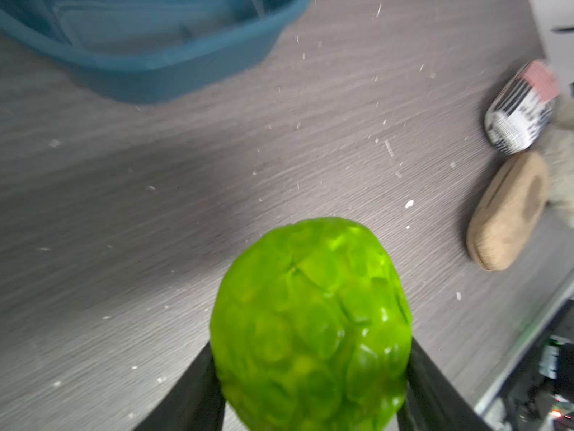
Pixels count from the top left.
* **the spot at pixel x=324, y=340 camera range:** 6 cm
* **the spot at pixel x=471, y=192 → the spot at pixel x=341, y=246 length:** 29 cm
* **depth difference (the spot at pixel x=541, y=256 farther than the spot at pixel x=471, y=192):** 4 cm
* **distance between the spot at pixel x=93, y=369 and the spot at pixel x=541, y=256:** 50 cm
